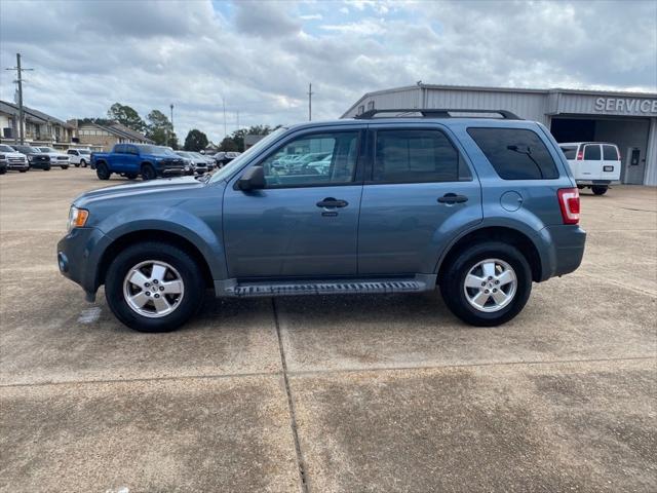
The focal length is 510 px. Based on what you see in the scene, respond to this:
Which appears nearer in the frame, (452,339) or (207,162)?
(452,339)

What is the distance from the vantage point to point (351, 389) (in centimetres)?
346

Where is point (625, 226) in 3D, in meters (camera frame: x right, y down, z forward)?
(6.67, -0.45, 11.45)

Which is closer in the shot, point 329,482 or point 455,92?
point 329,482

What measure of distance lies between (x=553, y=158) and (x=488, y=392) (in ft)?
7.81

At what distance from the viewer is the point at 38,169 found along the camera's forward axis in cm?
3947

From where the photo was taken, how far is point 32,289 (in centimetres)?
580

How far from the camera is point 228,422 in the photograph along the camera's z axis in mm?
3051

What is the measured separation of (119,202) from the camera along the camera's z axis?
4.30m

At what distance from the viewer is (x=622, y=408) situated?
129 inches

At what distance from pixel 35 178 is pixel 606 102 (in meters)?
30.1

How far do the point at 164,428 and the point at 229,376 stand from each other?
2.36 ft

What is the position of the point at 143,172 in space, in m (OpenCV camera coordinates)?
(-9.12, -3.66, 25.12)

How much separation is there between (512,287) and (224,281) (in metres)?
2.57

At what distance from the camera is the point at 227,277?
4.38 meters

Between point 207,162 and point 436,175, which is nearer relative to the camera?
point 436,175

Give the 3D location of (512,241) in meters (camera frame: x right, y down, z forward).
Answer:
(1.70, -0.04, 4.70)

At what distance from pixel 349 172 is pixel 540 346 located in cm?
219

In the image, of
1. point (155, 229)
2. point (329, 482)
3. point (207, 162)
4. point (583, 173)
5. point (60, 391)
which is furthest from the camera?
point (207, 162)

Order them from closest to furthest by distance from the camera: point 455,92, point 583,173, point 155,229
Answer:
point 155,229, point 583,173, point 455,92

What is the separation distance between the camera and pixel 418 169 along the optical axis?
4.52m

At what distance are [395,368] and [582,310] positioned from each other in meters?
2.54

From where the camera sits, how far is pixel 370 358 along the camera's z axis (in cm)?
397
